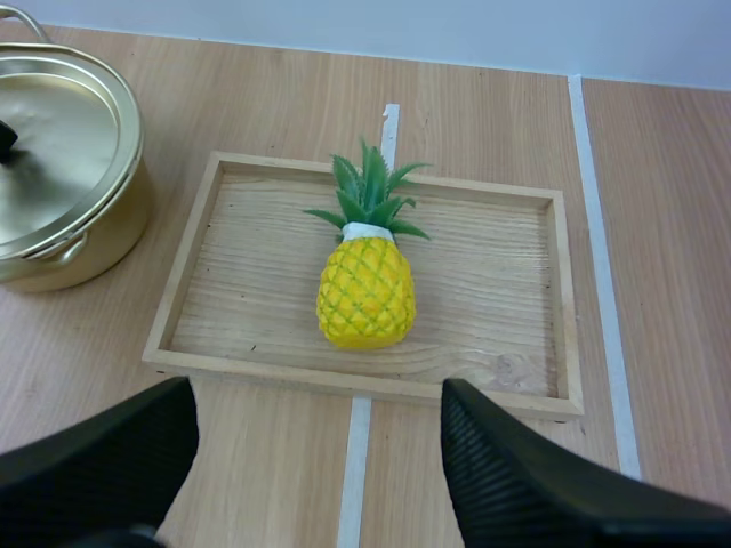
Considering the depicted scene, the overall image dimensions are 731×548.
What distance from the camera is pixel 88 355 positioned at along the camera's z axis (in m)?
0.287

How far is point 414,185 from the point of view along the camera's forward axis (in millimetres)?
326

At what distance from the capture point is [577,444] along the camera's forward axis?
272mm

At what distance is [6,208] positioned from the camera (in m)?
0.247

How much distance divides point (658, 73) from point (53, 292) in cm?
52.6

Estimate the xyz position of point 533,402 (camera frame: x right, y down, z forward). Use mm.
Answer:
(96, 73, 259)

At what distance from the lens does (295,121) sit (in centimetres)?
37.5

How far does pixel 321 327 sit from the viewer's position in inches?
10.10

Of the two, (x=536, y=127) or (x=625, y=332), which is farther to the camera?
(x=536, y=127)

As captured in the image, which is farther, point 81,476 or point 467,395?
point 467,395

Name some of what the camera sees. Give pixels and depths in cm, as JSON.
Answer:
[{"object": "shallow rectangular wooden tray", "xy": [503, 297], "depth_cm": 30.3}, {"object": "green leafy crown", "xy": [372, 196], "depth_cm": 27.4}]

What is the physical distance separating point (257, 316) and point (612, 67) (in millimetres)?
379

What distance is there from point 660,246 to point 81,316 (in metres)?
0.419

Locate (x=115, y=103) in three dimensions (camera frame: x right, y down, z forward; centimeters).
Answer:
(-16.2, -11.1, 28.1)

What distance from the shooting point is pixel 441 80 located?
0.401 meters

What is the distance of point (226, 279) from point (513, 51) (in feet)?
1.041

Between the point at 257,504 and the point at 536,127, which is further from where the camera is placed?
the point at 536,127

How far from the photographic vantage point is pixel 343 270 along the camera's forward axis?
9.78 inches
